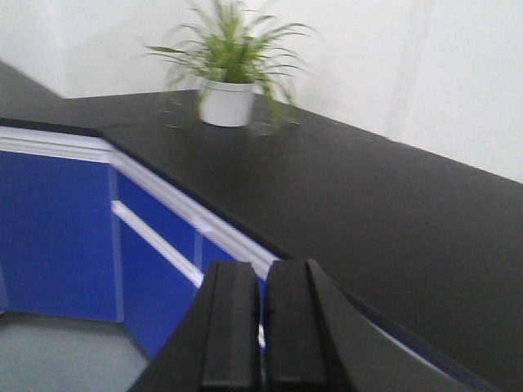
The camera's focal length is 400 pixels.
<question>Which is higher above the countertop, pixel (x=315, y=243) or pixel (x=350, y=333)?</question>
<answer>Pixel (x=350, y=333).</answer>
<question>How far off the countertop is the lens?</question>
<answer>35 cm.</answer>
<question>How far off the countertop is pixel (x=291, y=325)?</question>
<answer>28 cm.</answer>
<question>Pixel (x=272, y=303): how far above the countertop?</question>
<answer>28 cm.</answer>
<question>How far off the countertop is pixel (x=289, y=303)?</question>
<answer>28 cm.</answer>
